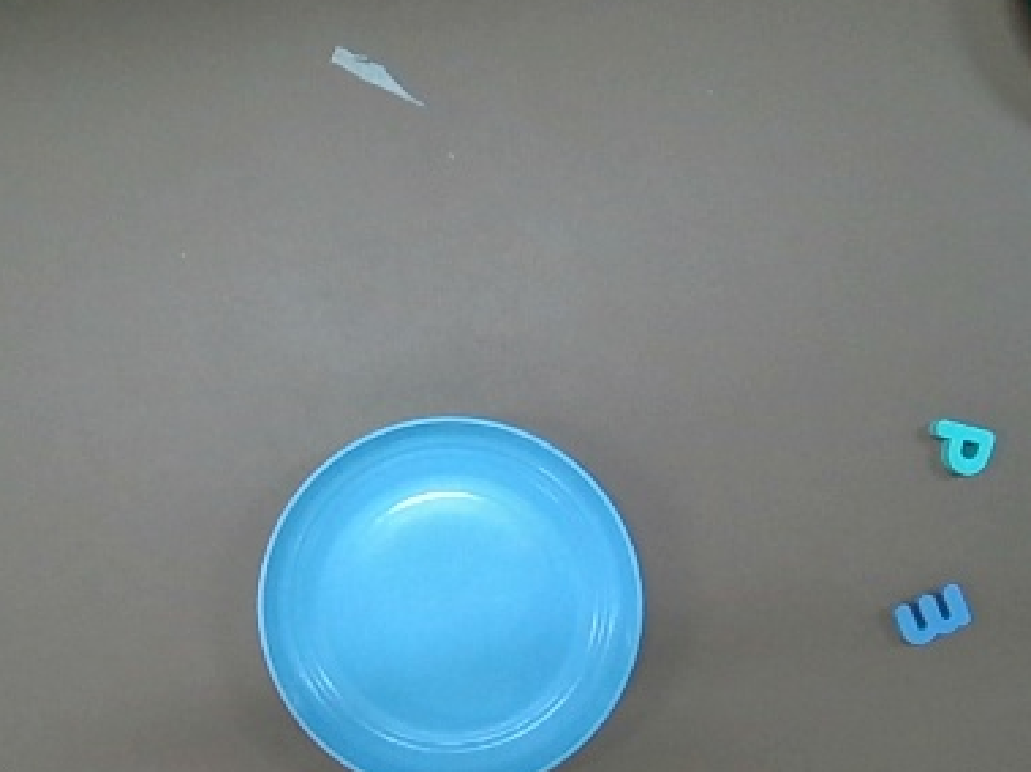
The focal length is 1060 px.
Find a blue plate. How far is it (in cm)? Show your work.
Position in the image: (450, 610)
Opposite edges: (257, 606), (643, 606)
Apparent span = 643 − 257 = 386 px
Actual span ≈ 19.8 cm
Depth = focal length × actual span / apparent span = 1060 × 19.8 / 386 = 54.4 cm
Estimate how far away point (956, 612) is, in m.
0.555
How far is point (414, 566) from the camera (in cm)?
55.8
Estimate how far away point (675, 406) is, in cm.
55.6
